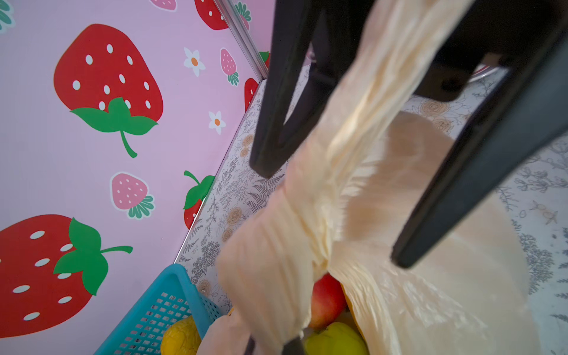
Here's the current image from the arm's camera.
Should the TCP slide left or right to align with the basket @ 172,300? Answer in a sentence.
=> For the basket, it's left.
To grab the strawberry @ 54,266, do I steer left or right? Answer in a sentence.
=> I'd say left.
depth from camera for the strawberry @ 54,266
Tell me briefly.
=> Around 323 millimeters.
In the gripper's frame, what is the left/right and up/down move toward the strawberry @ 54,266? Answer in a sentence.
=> Move the gripper 359 millimeters to the left and 167 millimeters down.
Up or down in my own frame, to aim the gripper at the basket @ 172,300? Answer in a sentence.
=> To aim directly at the basket @ 172,300, the end effector must shift, in its own frame, down.
